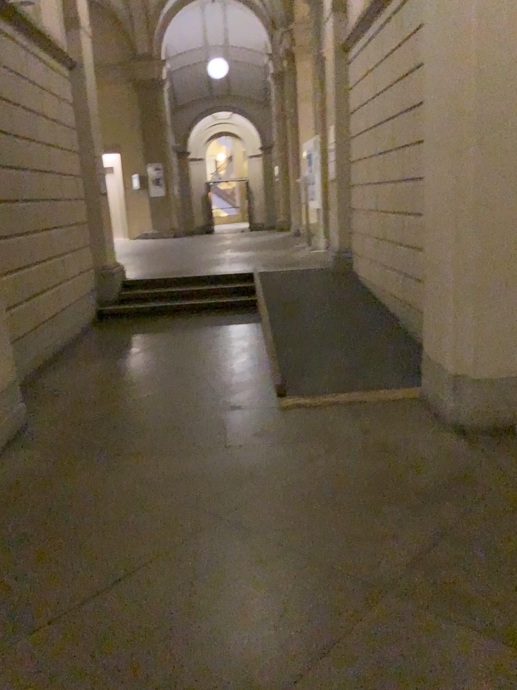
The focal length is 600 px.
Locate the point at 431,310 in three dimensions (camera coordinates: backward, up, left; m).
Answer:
(-3.47, 0.20, -1.01)

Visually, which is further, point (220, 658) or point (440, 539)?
point (440, 539)

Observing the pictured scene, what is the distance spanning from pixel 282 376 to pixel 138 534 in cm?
200

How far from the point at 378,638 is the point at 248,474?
1303 millimetres

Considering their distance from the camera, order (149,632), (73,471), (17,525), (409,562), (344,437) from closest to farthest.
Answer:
(149,632) → (409,562) → (17,525) → (73,471) → (344,437)

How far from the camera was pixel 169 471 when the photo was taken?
319 cm

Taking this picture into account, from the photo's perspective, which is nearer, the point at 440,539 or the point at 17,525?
the point at 440,539

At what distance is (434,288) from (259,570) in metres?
1.93

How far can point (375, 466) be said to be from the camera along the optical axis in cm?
310

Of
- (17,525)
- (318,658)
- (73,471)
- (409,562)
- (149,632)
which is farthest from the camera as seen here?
(73,471)

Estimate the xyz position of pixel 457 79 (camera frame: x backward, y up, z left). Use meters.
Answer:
(-3.06, 1.37, -1.03)

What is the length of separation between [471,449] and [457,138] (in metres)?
1.65

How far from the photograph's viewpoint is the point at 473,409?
345 centimetres

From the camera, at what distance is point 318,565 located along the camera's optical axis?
2.31m

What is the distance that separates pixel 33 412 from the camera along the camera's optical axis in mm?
4247

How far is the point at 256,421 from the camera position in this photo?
3.83 m

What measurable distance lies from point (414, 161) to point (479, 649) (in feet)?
12.3

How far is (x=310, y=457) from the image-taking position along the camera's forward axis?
128 inches

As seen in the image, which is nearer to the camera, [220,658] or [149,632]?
[220,658]

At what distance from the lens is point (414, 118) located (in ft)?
15.1

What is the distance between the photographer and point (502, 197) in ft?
10.2

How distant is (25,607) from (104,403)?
2.22 metres

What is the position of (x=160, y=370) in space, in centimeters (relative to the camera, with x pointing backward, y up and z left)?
(-500, -21, 81)
